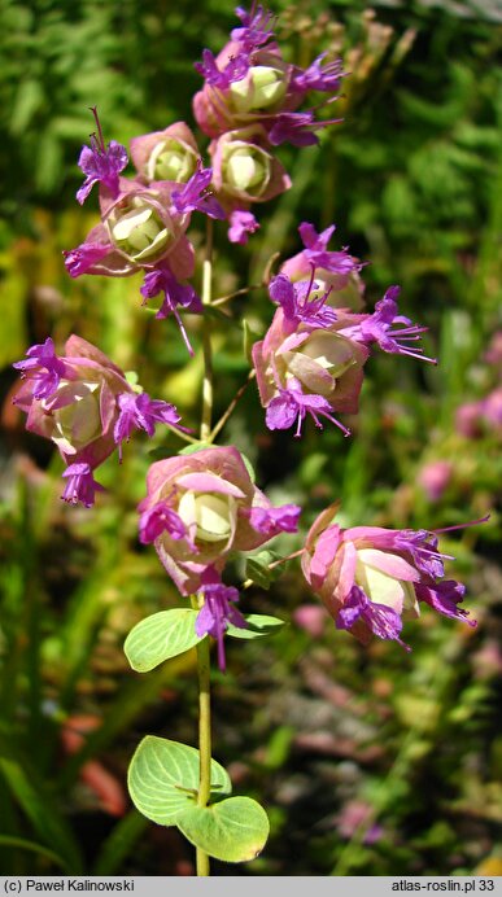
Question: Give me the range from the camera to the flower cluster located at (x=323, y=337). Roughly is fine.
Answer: 20 centimeters

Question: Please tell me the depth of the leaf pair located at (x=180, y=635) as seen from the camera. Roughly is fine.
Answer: 21 centimeters

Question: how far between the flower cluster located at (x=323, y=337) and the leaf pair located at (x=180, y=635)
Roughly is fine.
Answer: 5 centimeters

